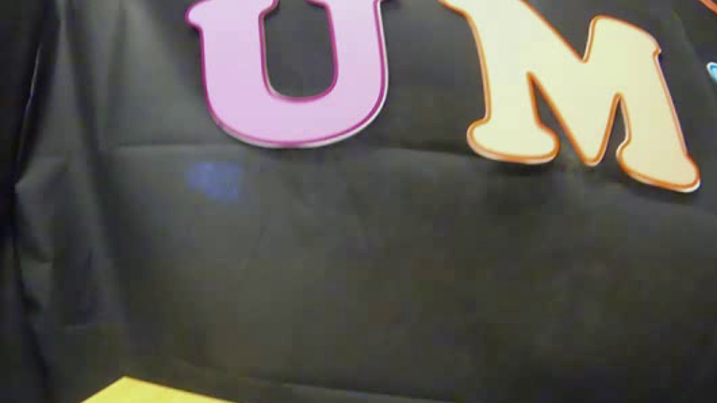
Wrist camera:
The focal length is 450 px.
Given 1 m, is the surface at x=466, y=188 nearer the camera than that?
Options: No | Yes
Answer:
Yes
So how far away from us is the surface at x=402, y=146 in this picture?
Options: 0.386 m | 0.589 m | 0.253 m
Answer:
0.589 m
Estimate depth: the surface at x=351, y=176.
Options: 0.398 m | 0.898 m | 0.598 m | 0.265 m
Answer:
0.598 m
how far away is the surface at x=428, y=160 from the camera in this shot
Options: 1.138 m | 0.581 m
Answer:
0.581 m
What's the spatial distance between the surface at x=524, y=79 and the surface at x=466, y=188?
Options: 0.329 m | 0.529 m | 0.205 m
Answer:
0.205 m
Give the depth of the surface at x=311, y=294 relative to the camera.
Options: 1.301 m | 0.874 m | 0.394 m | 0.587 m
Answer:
0.587 m
